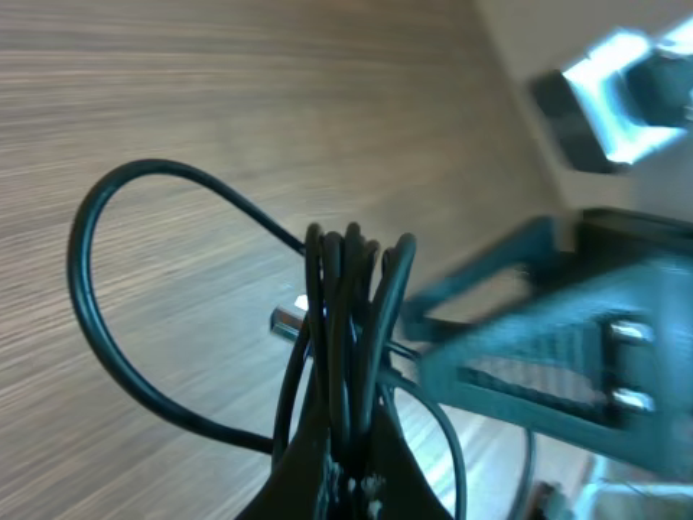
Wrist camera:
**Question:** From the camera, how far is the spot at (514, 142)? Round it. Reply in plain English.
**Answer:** The spot at (514, 142) sits 69 cm from the camera.

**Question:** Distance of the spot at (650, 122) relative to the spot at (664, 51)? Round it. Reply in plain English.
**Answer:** The segment joining the spot at (664, 51) and the spot at (650, 122) has a length of 2 cm.

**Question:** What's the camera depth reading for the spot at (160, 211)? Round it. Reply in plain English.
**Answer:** Looking through the camera, the spot at (160, 211) is about 29 cm away.

